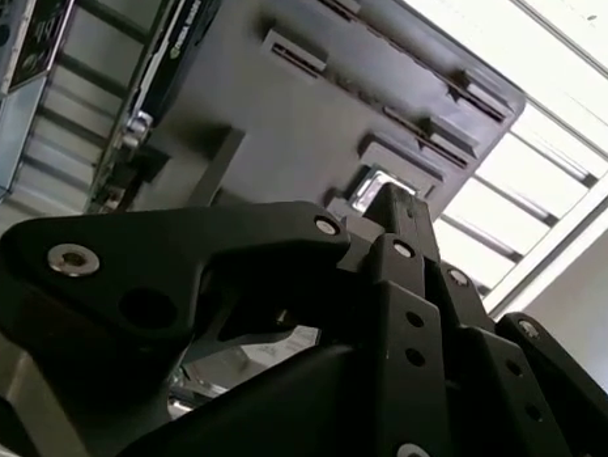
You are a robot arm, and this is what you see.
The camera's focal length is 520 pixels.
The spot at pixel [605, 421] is 26.2 cm above the tabletop.
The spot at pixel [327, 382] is 26.7 cm above the tabletop.
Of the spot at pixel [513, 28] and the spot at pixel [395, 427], the spot at pixel [513, 28] is lower.
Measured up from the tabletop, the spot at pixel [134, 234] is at 25.2 cm.
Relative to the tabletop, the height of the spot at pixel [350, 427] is 27.5 cm.
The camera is 32.1 cm above the tabletop.
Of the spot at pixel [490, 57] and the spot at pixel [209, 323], the spot at pixel [490, 57] is lower.
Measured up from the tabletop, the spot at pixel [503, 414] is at 27.0 cm.
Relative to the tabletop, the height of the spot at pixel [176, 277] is 25.9 cm.
